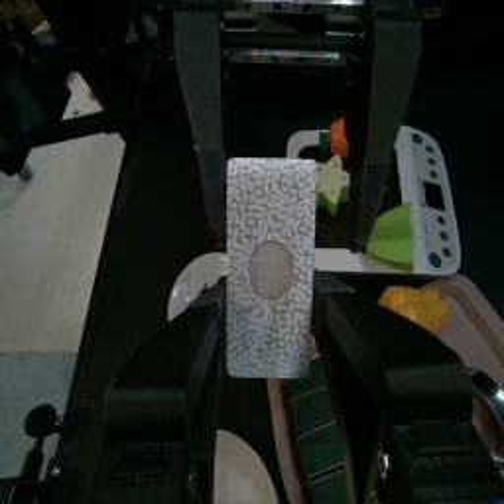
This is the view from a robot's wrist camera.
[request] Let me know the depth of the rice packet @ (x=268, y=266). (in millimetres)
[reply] 122 mm
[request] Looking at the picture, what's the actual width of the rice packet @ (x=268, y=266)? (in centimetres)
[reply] 3.2 cm
